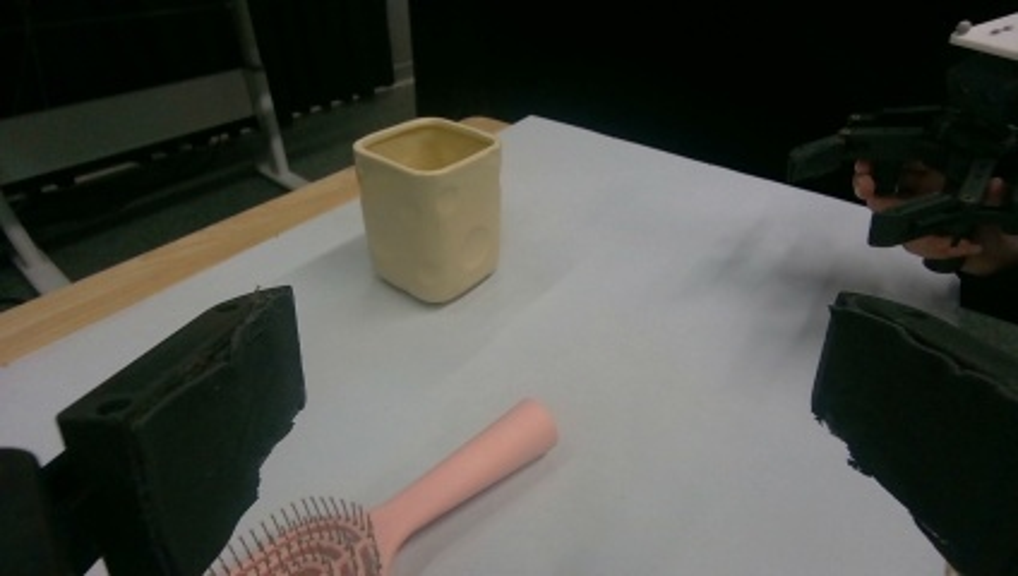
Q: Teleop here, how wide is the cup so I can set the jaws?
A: Around 95 mm.
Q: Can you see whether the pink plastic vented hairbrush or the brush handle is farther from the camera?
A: The brush handle.
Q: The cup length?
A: Around 138 mm.
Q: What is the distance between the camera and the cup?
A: Around 333 mm.
